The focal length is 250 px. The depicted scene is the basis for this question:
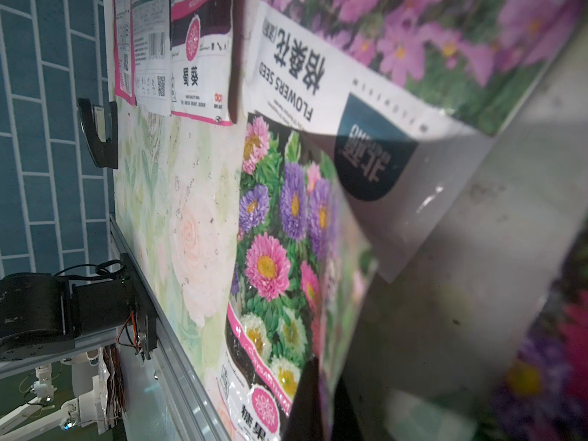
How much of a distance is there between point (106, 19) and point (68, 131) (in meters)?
0.22

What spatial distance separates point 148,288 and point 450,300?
0.38m

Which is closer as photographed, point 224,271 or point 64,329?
point 224,271

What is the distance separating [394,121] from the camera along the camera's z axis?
6.4 cm

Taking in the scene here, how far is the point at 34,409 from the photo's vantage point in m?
0.89

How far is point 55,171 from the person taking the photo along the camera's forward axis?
0.54 metres

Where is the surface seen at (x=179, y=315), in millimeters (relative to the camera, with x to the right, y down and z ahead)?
(-110, 87, 249)

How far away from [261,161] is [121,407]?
75.7cm

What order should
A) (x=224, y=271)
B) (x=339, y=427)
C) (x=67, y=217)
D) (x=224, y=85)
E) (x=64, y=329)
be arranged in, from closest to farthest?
(x=339, y=427) → (x=224, y=85) → (x=224, y=271) → (x=64, y=329) → (x=67, y=217)

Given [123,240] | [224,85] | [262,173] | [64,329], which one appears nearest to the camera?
[262,173]

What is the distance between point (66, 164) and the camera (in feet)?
1.80

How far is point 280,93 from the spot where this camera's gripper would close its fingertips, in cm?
10.1

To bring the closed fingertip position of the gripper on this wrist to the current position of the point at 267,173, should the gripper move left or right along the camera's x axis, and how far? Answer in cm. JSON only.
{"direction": "left", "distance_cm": 2.0}

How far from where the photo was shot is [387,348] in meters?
0.07

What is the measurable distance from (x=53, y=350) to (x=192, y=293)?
24.7 centimetres

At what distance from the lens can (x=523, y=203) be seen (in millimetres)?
47

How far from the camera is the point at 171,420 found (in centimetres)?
28.8

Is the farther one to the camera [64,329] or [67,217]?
[67,217]

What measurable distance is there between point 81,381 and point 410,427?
4.360 feet

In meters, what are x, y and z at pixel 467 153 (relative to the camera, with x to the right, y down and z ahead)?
(0.039, -0.014, 0.053)

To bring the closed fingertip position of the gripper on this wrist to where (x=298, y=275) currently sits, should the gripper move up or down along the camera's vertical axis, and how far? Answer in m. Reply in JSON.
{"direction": "up", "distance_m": 0.032}

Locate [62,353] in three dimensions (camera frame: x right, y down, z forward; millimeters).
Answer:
(-319, 172, 367)

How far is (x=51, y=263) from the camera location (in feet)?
1.87

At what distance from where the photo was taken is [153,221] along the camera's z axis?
303 mm

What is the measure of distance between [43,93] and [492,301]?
0.72 meters

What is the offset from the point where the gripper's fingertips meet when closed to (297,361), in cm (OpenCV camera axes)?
(-0.7, 0.3, 1.2)

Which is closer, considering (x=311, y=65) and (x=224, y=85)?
(x=311, y=65)
